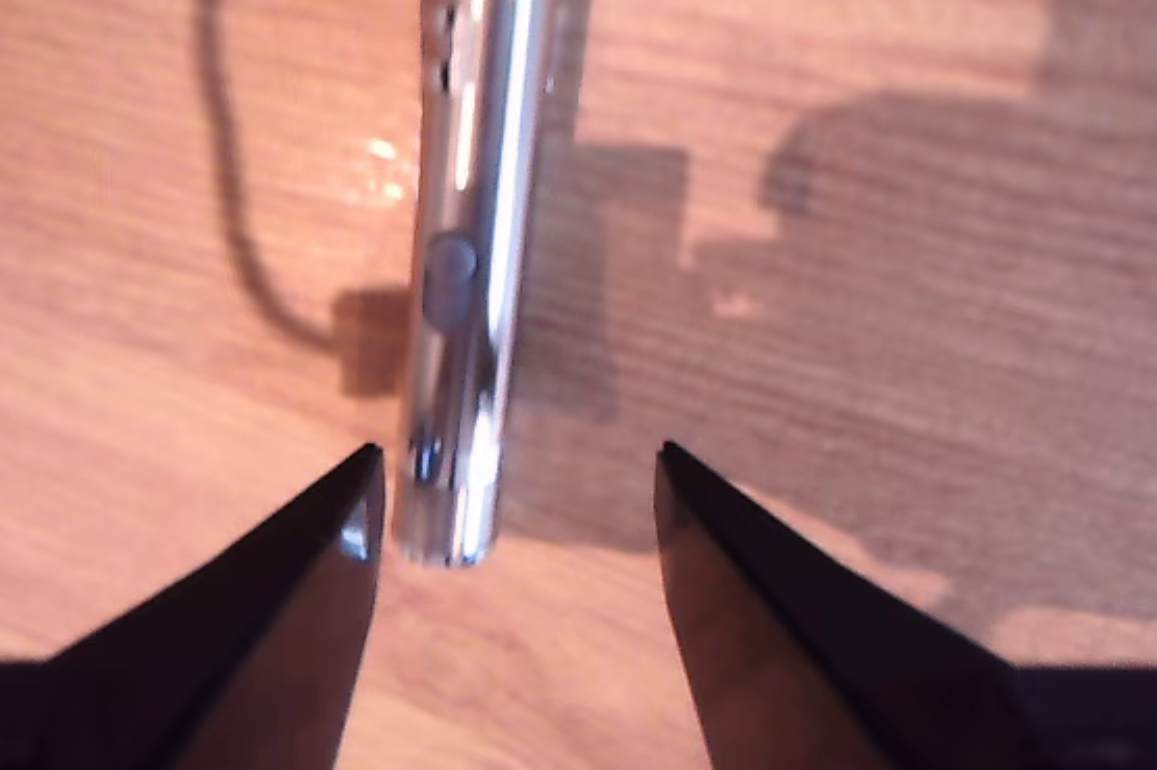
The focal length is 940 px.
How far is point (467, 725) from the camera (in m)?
0.166
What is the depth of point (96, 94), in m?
0.146
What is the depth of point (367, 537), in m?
0.117
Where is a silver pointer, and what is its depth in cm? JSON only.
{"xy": [481, 188], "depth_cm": 12.5}
